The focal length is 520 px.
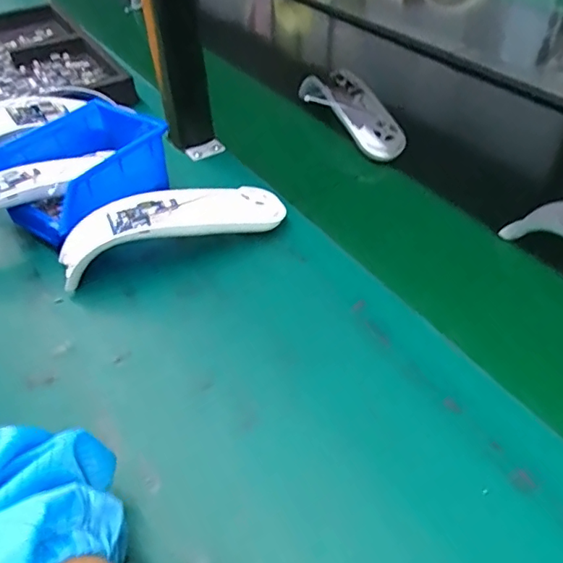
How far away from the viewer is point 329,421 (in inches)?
13.64

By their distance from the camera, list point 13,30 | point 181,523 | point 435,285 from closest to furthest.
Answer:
point 181,523 → point 435,285 → point 13,30

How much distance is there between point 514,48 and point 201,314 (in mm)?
1609

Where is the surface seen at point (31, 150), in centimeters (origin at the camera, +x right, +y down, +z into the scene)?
(-23.6, -12.4, 49.2)

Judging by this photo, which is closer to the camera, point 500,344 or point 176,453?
point 176,453

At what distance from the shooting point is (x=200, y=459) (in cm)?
32.8

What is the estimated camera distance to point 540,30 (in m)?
1.571

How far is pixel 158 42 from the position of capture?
22.33 inches

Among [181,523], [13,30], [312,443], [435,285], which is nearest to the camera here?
[181,523]

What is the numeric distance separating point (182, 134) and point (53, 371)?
0.330 m

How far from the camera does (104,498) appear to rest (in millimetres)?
250

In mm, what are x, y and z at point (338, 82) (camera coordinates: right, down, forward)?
(69, -242, 635)

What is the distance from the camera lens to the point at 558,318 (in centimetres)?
48.7

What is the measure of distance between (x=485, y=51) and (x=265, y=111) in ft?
4.518

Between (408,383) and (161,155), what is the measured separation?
1.066 ft

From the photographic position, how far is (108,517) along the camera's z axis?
24.7cm

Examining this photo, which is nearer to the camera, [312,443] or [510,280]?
[312,443]

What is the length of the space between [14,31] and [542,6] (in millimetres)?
1455

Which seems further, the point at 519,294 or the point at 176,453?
the point at 519,294

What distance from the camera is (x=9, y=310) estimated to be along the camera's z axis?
0.438m

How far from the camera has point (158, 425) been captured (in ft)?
1.142

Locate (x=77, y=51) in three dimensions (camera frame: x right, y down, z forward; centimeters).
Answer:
(-30.3, -34.2, 77.5)

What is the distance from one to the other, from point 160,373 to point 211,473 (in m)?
0.087
